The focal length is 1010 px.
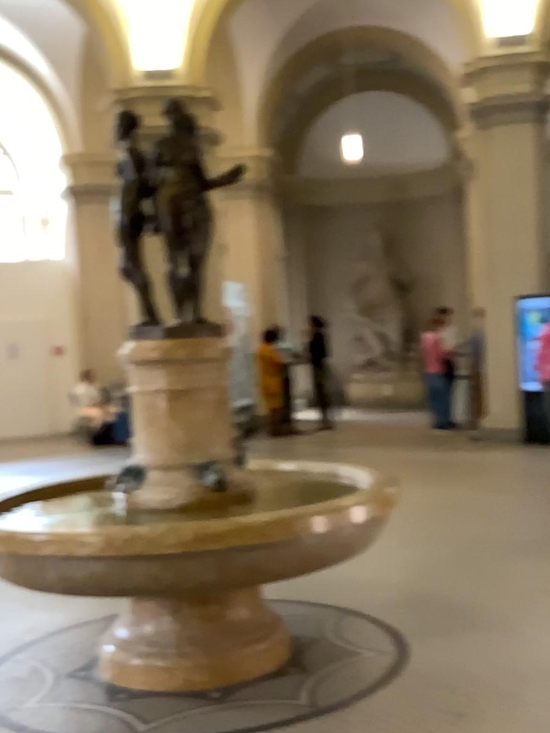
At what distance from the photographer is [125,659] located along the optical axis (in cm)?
428

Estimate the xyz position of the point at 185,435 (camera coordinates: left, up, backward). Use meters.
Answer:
(0.40, -0.30, -4.46)

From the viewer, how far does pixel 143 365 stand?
4464 millimetres

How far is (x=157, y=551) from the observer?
12.1 feet

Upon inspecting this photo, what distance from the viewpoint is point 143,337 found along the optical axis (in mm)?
4472

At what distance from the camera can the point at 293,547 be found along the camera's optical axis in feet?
12.5

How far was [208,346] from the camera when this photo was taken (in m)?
4.52

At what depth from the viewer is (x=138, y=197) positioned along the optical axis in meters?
4.49

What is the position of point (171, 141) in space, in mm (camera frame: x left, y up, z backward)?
(466, 1014, -4607)

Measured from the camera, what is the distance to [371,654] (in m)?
4.43

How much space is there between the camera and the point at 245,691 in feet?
13.5
